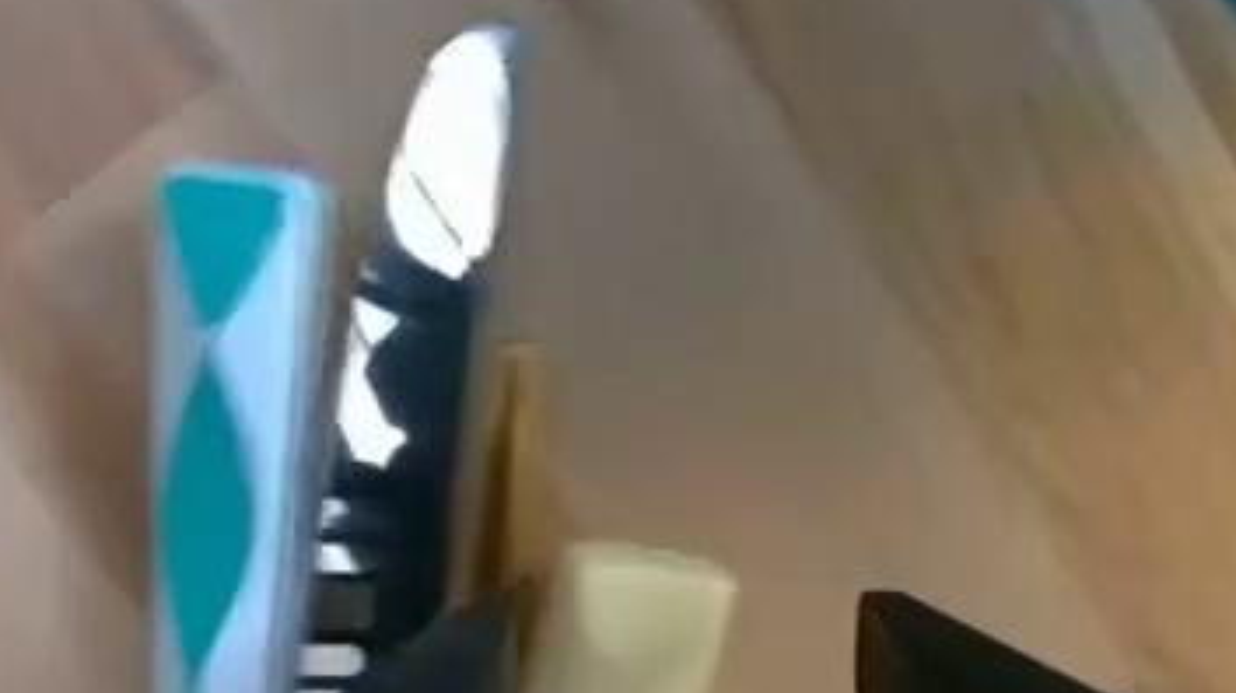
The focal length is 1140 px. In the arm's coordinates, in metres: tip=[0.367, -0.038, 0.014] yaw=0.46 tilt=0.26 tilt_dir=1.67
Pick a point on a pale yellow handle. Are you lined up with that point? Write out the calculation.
Pale yellow handle: pixel (632, 624)
Where the gripper would land: (685, 598)
Offset right in the image: about -0.007 m
Offset up in the image: about -0.002 m
Image right, in the arm's axes = (cos(yaw), sin(yaw)) = (cos(0.46), sin(0.46)) = (0.896, 0.444)
Image up, in the arm's axes = (-sin(yaw), cos(yaw)) = (-0.444, 0.896)
Move = offset right * image right + offset up * image up = -0.007 * (0.896, 0.444) + (-0.002) * (-0.444, 0.896) = (-0.005, -0.005) m
Target = tip + move = (0.367, -0.038) + (-0.005, -0.005) = (0.362, -0.043) m
Length of the move = sqrt((-0.005)^2 + (-0.005)^2) = 0.007 m
Lined up (within 0.02 m)? 0.007 < 0.02, so yes
